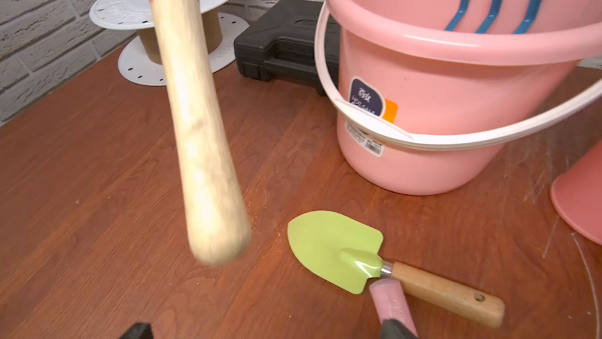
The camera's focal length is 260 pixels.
Q1. which direction does the wooden handle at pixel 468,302 need to be dragged to reach the dark-blue label, right or left? Return JSON.
A1. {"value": "left"}

Q2. To reach the dark-blue label in this image, which way should the wooden handle go vertically? Return JSON.
A2. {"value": "up"}

Q3. Is the pink bucket at pixel 434,86 located up or down from the wooden handle, as seen in the picture? Return JSON.
A3. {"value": "up"}

Q4. Should the pink bucket at pixel 434,86 be moved right or left so that it lands in the horizontal middle of the photo? Return JSON.
A4. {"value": "left"}

